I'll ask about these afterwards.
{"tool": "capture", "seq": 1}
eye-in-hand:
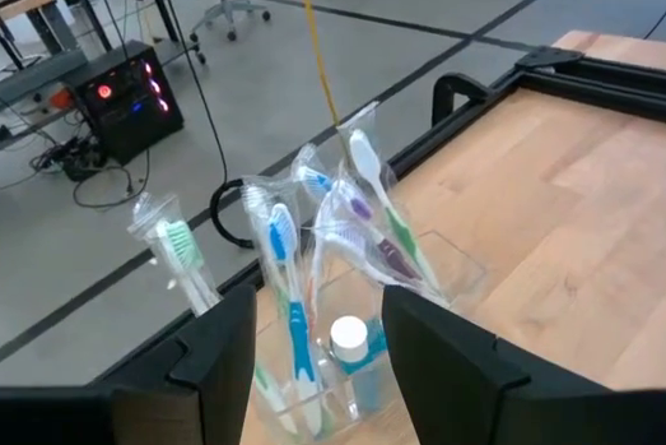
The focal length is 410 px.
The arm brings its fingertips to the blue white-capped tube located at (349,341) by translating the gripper 3.2 cm to the right, 9.7 cm down and 11.8 cm forward.
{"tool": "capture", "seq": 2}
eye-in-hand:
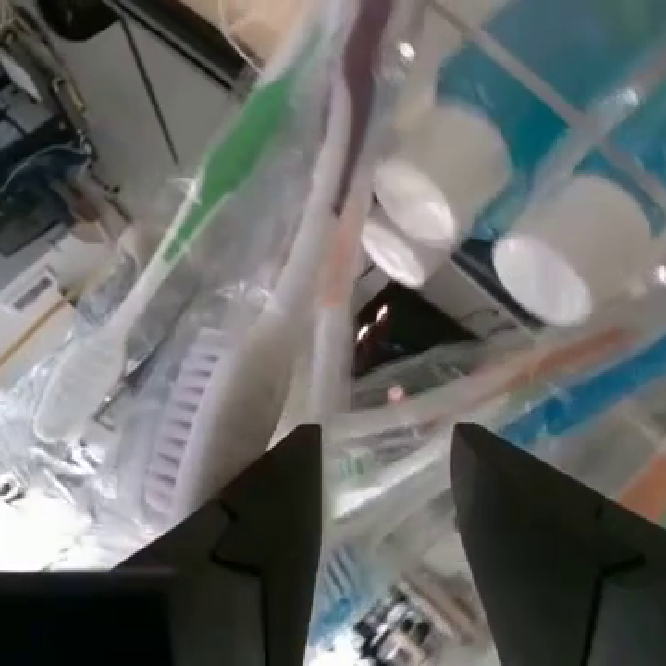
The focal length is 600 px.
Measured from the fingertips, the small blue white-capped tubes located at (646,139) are 7.3 cm away.
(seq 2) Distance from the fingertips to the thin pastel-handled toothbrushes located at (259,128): 8.1 cm.
